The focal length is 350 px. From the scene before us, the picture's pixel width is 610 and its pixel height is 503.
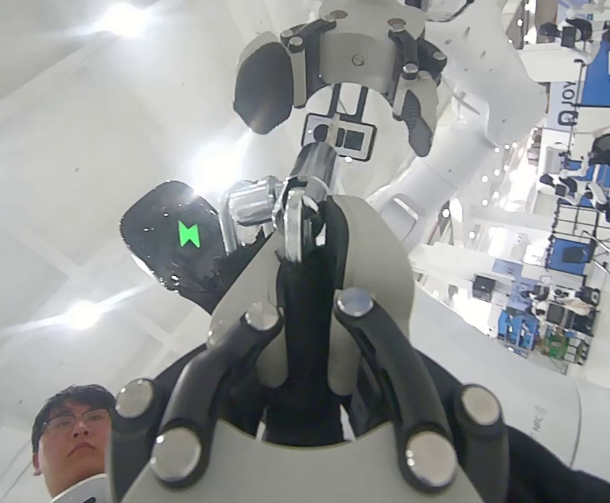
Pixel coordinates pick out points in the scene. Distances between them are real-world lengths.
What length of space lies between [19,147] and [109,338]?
7.776 ft

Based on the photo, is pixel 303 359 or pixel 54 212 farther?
pixel 54 212

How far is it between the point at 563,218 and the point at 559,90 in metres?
1.692

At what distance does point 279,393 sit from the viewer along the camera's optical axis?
102 millimetres

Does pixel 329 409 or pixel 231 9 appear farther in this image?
pixel 231 9

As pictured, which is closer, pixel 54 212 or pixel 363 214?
pixel 363 214

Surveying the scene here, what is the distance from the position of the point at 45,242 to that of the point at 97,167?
93.6cm

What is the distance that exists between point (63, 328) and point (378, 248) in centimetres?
467.2

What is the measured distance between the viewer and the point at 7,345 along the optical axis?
3.496m

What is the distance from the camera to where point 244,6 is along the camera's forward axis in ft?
11.841

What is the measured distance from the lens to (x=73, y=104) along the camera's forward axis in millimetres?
3022

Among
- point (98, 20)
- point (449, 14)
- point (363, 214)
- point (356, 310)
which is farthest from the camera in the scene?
point (98, 20)

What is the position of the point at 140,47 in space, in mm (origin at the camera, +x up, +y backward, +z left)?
(2047, -3178, 1628)

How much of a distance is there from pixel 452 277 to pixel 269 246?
20.334 feet

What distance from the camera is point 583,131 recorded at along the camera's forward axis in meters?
4.134

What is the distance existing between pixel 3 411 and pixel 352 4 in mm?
5293

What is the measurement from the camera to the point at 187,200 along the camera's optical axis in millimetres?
622

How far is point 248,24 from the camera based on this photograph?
3706mm

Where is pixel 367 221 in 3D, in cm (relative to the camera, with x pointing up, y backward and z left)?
(0.9, -10.5, -2.0)

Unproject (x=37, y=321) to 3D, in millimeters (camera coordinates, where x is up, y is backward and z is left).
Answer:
(-768, -3583, 2877)

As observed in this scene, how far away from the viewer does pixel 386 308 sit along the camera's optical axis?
0.317 feet

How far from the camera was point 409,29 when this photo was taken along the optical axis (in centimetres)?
20.3

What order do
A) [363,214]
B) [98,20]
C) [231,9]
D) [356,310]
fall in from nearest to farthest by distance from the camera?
1. [356,310]
2. [363,214]
3. [98,20]
4. [231,9]
